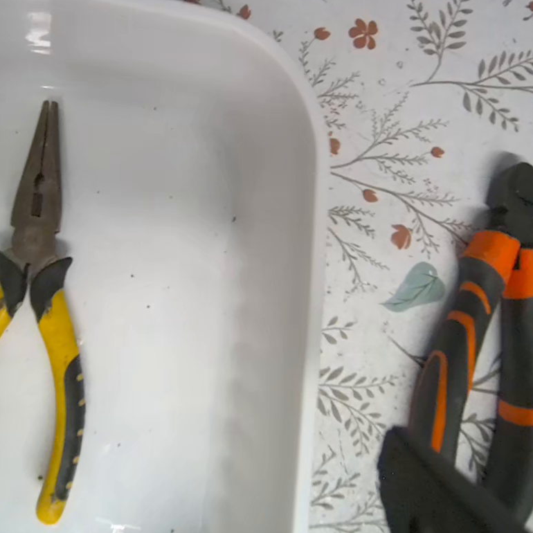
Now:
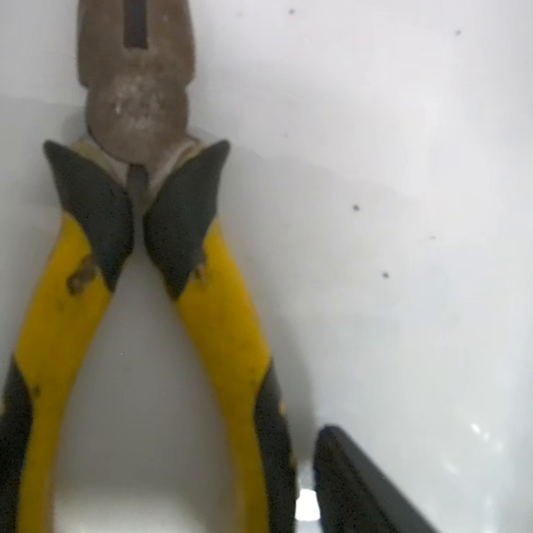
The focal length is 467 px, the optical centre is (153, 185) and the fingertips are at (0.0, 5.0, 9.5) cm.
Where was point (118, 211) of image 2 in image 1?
[19, 282]
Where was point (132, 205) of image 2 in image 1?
[25, 280]
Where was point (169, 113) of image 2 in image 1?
[46, 243]
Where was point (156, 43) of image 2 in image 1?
[44, 215]
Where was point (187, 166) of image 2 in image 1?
[50, 265]
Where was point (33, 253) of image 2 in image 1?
out of view
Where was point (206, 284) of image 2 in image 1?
[51, 317]
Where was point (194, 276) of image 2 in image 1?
[46, 312]
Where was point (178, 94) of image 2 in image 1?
[51, 236]
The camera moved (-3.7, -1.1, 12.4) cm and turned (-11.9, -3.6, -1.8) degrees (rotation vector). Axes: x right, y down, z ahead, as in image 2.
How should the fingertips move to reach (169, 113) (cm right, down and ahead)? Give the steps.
Same point in image 1: (46, 243)
Lens distortion: small
With the camera's turn undone = (46, 243) rotated by (11.9, 3.6, 1.8) degrees = (77, 143)
Disparity in x = 77 - 169 = -92 px
Pixels from centre = 77 - 153 = -76 px
Depth = (focal length * move right - pixels from centre * move ahead) / disparity = (467 * (-3.7) - (-76) * 12.4) / (-92) = (-1727.9 - (-942.4)) / (-92) = -785.5 / (-92) = 8.5 cm
Right of the camera = (x - centre x) * depth / focal length = (169 - 153) * 8.5 / 467 = 0.3 cm
Down from the camera = (y - centre y) * depth / focal length = (113 - 185) * 8.5 / 467 = -1.3 cm
From the fingertips = (right, down, depth) - fingertips = (0.3, -1.3, 8.5) - (0.0, 5.0, 9.5) = (0.3, -6.3, -1.0) cm
Is that point where the fingertips would close? no
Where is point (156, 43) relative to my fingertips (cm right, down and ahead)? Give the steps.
Same point in image 1: (44, 215)
Lens distortion: small
With the camera's turn undone = (44, 215) rotated by (11.9, 3.6, 1.8) degrees = (74, 115)
Disparity in x = 74 - 156 = -82 px
Pixels from centre = 74 - 153 = -79 px
Depth = (focal length * move right - pixels from centre * move ahead) / disparity = (467 * (-3.7) - (-79) * 12.4) / (-82) = (-1727.9 - (-979.6)) / (-82) = -748.3 / (-82) = 9.1 cm
Right of the camera ≈ 0.1 cm
Down from the camera ≈ -2.6 cm
From the fingertips = (right, down, depth) - fingertips = (0.1, -2.6, 9.1) - (0.0, 5.0, 9.5) = (0.1, -7.6, -0.4) cm
Is that point where the fingertips would close? no
